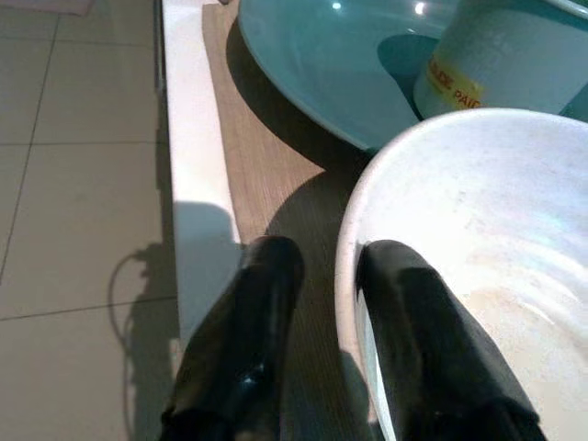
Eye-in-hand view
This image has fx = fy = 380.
**Question:** distance from the bowl at column 478, row 221 to the spot at column 39, row 106 in cm? Round it. Number only.
**Answer:** 117

**Question:** I'm trying to figure out how much farther back the spot at column 39, row 106 is than the spot at column 443, row 141. Any idea in cm? Round it. Number only.
**Answer:** 86

**Question:** What depth would a depth sensor at the camera report for the bowl at column 478, row 221 in cm? Round it. Number only.
**Answer:** 15

**Question:** camera to the spot at column 300, row 85 distance pls
(Unit: cm) Round it. Number only.
**Answer:** 19

**Question:** Is it the case that the spot at column 257, row 108 lies farther from the camera than the spot at column 495, row 29? (Y/N)
**Answer:** Y

**Question:** What depth would a depth sensor at the camera report for the spot at column 493, row 81 in cm? Round it. Number only.
**Answer:** 17

**Question:** Need depth of the spot at column 242, row 82 from the camera. (Unit: cm) Round it. Number only.
**Answer:** 21

